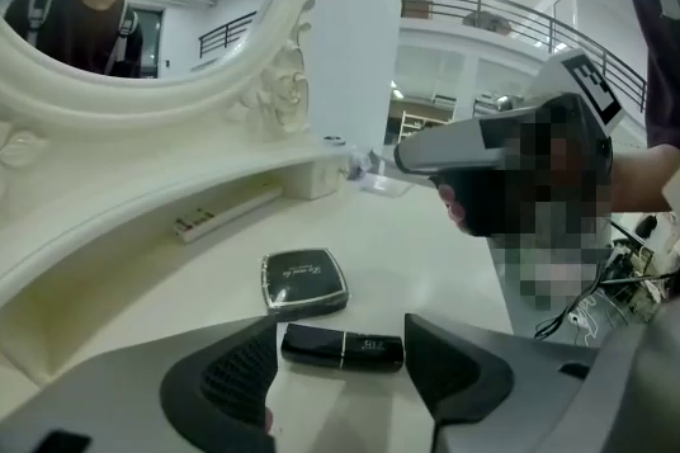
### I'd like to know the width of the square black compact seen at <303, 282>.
Maybe 6.6 cm.

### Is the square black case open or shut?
The square black case is shut.

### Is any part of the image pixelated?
Yes, a patch on the right side of the image is pixelated.

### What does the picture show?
A gripper's jaws are on either side of a black tube on a white vanity with a mirror, near a square black case, while a hand holds another gripper device at the right.

